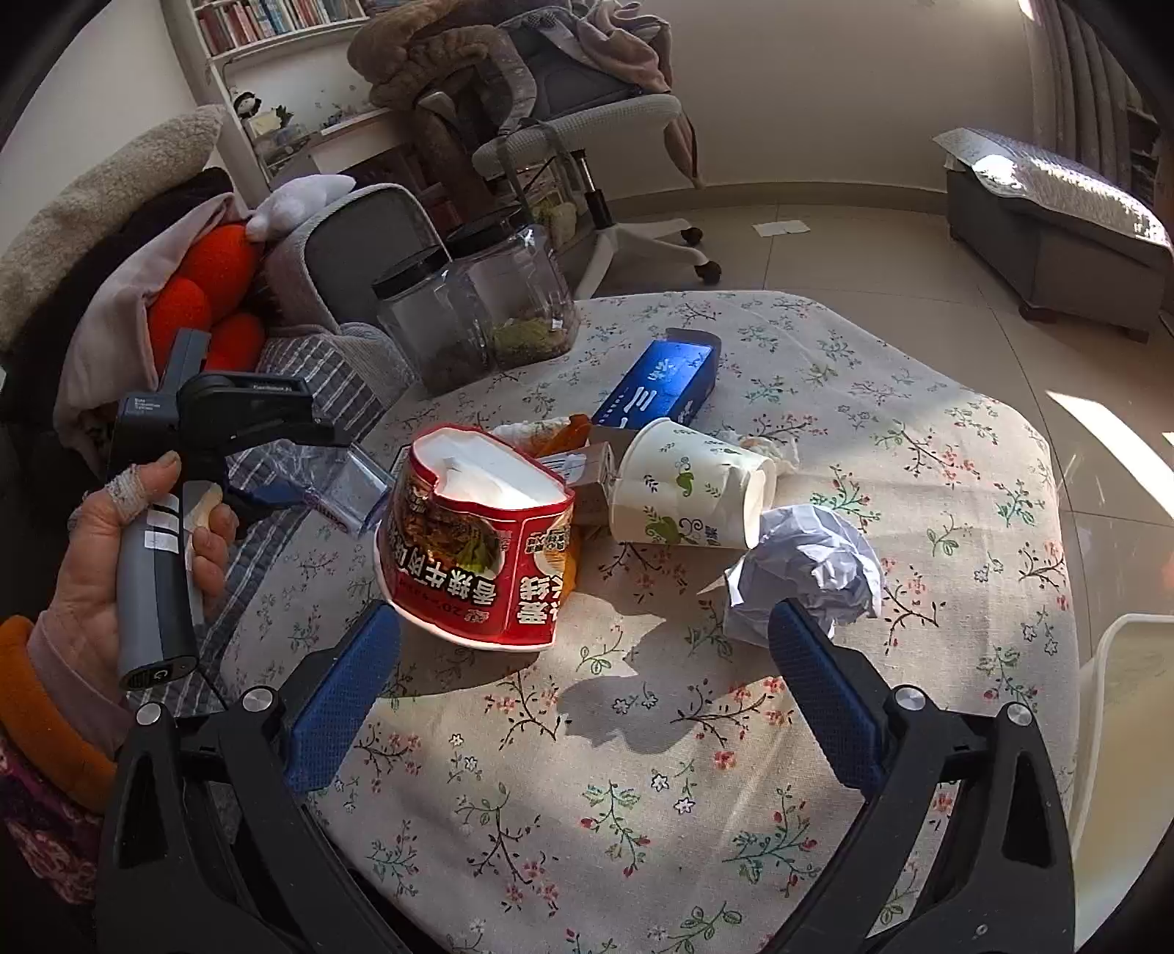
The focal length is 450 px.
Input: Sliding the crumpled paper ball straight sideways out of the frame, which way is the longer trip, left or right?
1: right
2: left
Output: 2
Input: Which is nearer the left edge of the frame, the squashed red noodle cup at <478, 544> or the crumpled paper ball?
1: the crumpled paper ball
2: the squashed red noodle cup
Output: 2
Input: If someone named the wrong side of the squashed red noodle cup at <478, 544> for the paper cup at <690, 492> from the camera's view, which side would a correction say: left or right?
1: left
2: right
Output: 2
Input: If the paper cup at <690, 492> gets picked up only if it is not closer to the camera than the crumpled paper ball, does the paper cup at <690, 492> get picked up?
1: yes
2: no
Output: 1
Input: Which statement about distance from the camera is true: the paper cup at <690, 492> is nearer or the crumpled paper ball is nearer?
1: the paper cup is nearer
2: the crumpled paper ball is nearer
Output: 2
